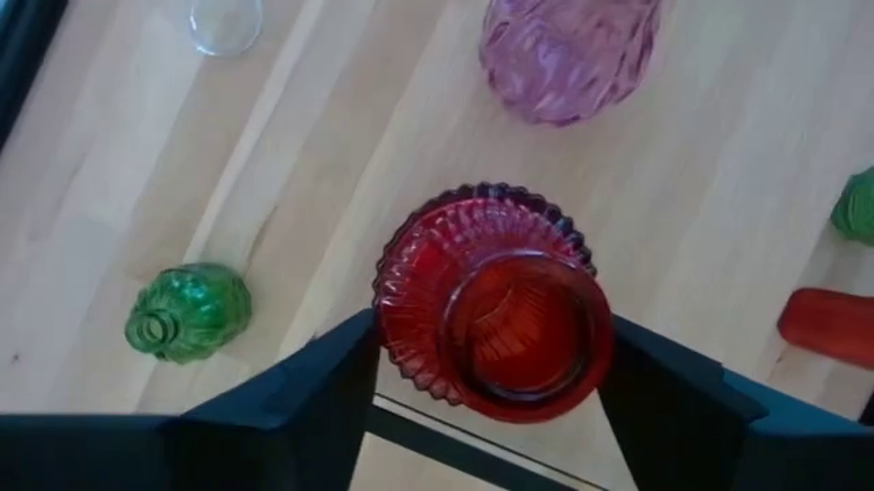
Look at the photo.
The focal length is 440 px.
Which way must you shift to be aligned with the pink vase at pixel (566,48): left or right?
Right.
Is moving up or moving down in the wrist cam view what aims the gripper at the ribbed red vase at pixel (489,302)?
Up.
Estimate the vertical offset, in the gripper frame, from the end-effector axis to the pink vase at pixel (566,48). A rough figure will do. Say it as you would aloud.
Up three inches.
